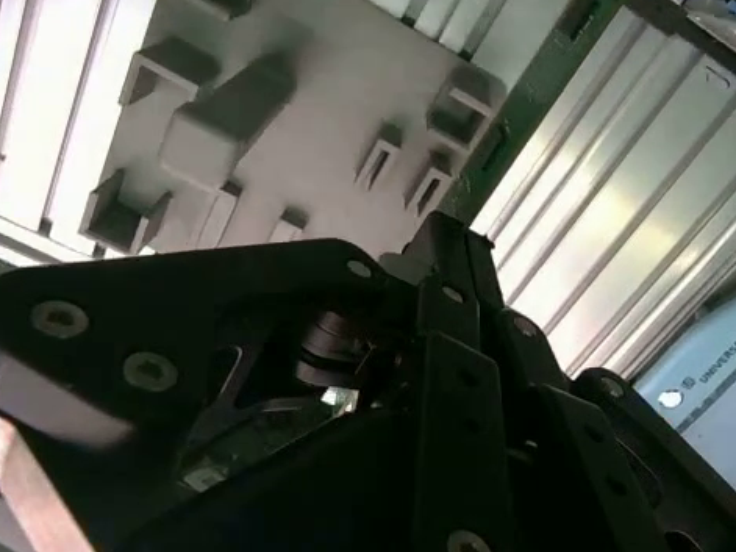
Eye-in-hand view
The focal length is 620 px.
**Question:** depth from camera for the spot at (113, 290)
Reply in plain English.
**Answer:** I'd estimate 84 millimetres.

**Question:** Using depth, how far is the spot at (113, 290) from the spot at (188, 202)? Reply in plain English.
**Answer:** Close to 359 millimetres.

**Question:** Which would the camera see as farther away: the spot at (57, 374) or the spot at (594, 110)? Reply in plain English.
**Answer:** The spot at (594, 110) sits farther back.

